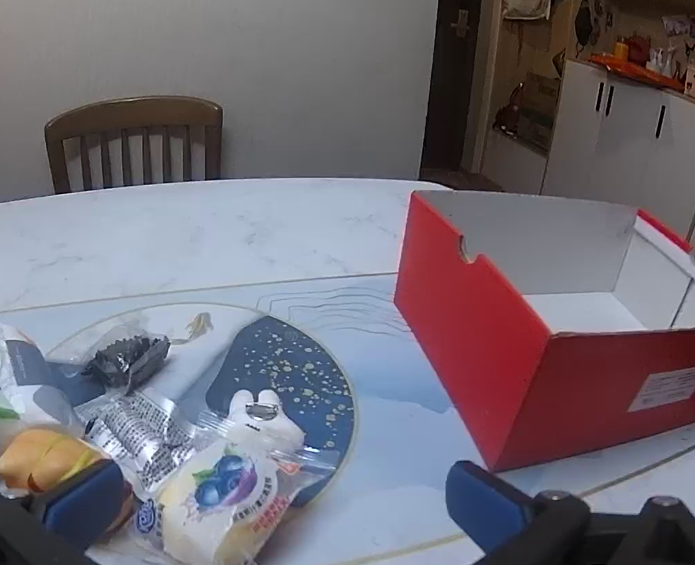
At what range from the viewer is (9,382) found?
25.8 centimetres

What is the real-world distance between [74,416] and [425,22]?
137.1 centimetres

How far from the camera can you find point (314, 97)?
4.337 ft

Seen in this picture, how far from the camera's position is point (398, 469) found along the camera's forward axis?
299mm

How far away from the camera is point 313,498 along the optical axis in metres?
0.274

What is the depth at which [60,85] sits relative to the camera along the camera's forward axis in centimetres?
107.3

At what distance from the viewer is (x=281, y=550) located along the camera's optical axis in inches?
9.48

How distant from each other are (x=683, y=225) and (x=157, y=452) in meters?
2.176

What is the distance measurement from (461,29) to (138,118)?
2466mm

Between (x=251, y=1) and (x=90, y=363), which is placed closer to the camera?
(x=90, y=363)

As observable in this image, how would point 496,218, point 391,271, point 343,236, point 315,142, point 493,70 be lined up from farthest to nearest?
point 493,70, point 315,142, point 343,236, point 391,271, point 496,218

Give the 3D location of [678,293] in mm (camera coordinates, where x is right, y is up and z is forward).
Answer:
(335, 0, 437)

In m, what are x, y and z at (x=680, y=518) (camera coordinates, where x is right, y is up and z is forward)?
(0.065, -0.041, 0.074)

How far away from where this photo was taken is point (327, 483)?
284 mm

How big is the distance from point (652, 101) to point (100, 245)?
7.347 feet

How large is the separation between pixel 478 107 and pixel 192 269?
302.5 centimetres

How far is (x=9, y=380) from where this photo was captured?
25.9 centimetres

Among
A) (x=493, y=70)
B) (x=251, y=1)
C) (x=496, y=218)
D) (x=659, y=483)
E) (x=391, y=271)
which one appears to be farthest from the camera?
(x=493, y=70)

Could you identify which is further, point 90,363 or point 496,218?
point 496,218

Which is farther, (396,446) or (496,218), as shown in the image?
(496,218)

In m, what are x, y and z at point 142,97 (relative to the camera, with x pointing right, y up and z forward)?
(-0.488, 0.471, 1.134)

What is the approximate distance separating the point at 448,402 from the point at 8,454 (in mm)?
290

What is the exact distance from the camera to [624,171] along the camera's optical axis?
207.8 centimetres
